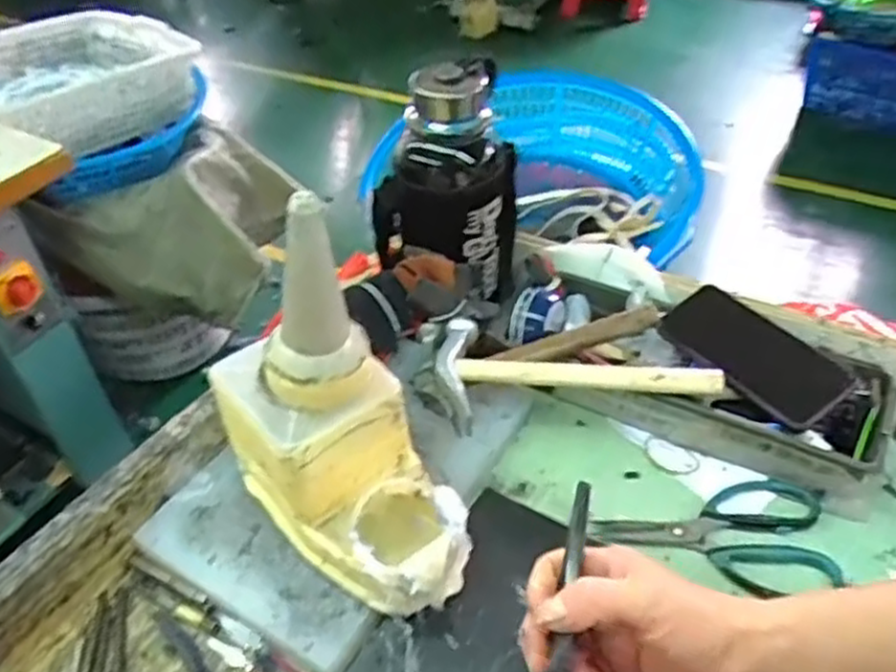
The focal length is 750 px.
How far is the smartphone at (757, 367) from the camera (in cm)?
64.9
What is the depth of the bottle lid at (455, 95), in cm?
66.7
